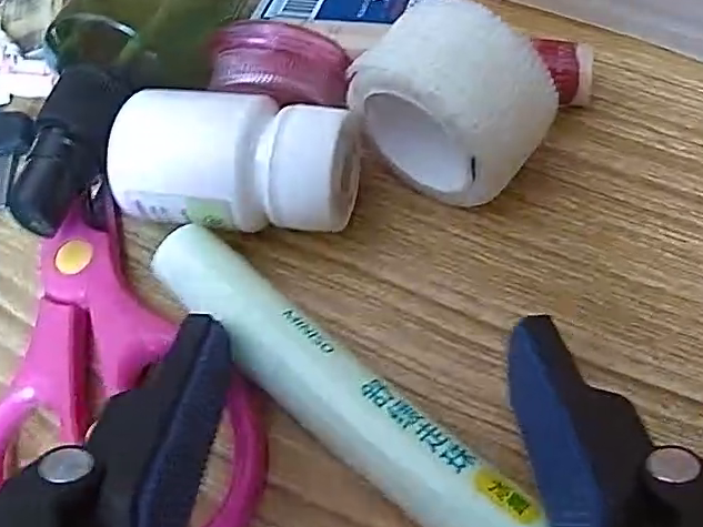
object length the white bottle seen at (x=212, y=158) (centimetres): 5
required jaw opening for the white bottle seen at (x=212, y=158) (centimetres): 3
